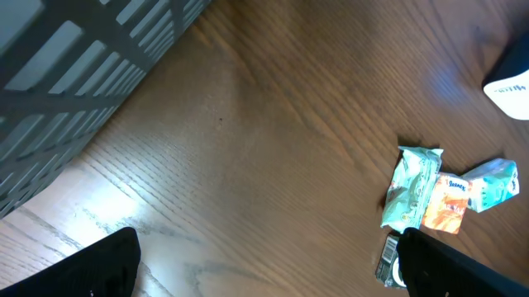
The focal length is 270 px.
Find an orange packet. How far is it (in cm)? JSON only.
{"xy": [449, 199], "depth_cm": 34.9}
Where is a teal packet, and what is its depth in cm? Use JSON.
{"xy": [416, 172], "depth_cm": 33.0}
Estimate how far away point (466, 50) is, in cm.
36.1
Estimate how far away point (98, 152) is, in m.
0.272
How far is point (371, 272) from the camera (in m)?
0.369
